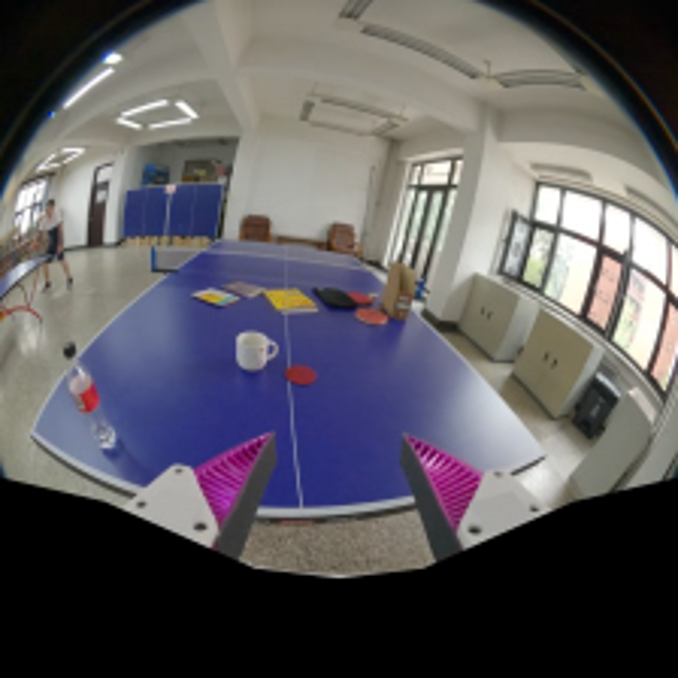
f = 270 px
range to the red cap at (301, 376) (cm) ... 74
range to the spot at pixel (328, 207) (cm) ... 625
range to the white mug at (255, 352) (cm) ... 69
